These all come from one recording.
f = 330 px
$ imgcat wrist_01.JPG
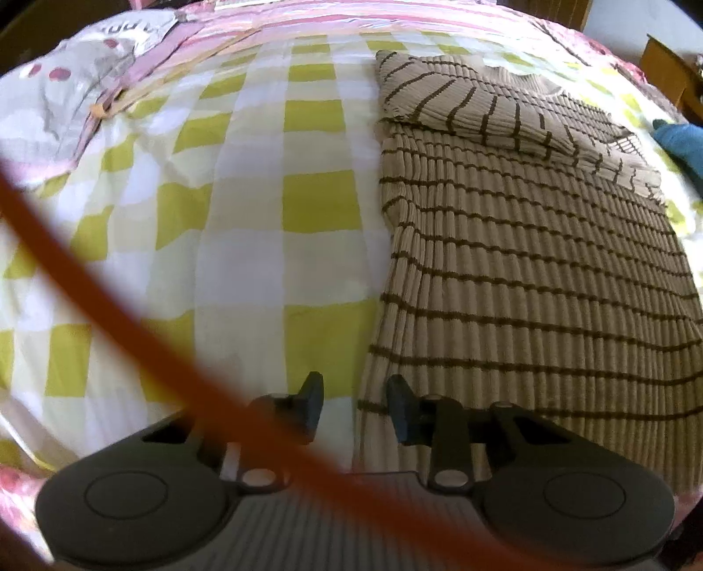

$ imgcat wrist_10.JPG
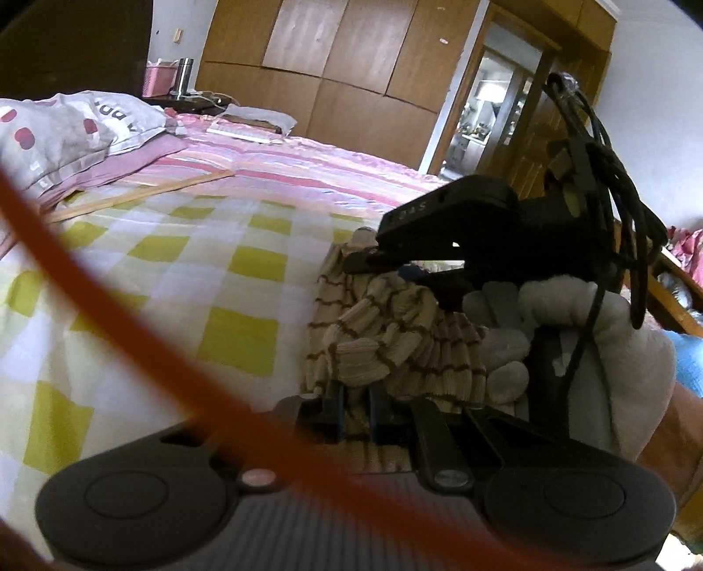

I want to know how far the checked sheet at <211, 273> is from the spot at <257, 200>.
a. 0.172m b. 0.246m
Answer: b.
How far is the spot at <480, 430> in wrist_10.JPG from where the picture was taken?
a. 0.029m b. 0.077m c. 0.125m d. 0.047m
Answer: b.
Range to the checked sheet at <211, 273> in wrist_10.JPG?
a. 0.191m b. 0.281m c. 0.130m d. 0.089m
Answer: b.
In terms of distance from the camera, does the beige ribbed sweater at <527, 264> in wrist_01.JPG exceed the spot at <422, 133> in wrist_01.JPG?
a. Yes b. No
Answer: b.
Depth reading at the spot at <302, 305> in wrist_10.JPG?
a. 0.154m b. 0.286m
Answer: b.
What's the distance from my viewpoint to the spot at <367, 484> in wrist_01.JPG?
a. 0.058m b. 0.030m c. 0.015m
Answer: a.
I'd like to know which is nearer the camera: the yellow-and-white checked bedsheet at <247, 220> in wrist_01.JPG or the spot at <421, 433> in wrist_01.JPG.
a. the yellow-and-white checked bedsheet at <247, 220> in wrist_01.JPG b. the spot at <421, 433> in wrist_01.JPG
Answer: b.
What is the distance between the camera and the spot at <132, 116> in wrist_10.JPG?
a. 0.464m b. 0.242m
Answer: a.
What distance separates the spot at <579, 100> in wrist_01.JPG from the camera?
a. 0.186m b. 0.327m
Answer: b.
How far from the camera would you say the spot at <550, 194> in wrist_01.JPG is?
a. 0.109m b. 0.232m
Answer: b.
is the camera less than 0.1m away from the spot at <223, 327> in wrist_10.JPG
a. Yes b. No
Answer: b.
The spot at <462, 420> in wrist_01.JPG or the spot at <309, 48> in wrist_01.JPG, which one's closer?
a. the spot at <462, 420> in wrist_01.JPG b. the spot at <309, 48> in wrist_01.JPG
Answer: a.
